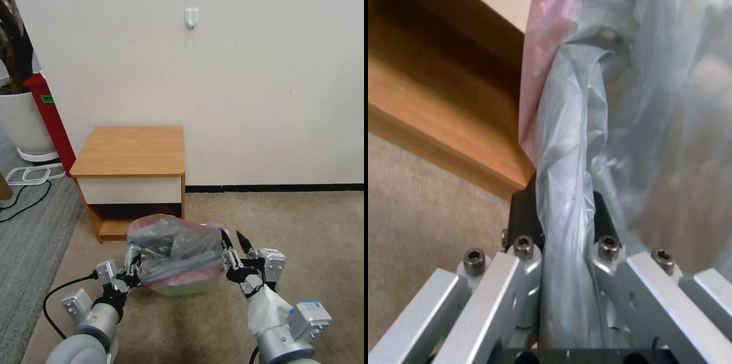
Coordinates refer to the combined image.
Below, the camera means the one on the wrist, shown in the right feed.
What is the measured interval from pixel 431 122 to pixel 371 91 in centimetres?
10.0

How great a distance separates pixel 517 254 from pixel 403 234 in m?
0.374

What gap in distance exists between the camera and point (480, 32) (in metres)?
0.607

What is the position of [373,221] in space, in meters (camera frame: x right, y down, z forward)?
(-0.281, 0.047, 0.369)

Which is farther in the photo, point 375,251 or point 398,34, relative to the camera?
point 398,34

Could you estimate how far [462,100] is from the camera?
19.78 inches

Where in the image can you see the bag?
(567, 167)

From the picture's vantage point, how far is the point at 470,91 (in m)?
0.528

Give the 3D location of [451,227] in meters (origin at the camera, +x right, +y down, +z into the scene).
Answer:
(-0.183, 0.064, 0.444)

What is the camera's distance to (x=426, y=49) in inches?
19.86

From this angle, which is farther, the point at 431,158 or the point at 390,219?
the point at 431,158

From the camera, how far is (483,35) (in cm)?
61.1

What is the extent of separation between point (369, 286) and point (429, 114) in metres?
0.234

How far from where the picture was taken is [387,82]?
41.0 cm

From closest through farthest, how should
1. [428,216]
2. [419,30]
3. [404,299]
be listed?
[404,299], [428,216], [419,30]

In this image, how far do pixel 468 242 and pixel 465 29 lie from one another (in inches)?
15.87

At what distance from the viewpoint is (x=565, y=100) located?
10.9 cm

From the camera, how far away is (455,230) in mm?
447
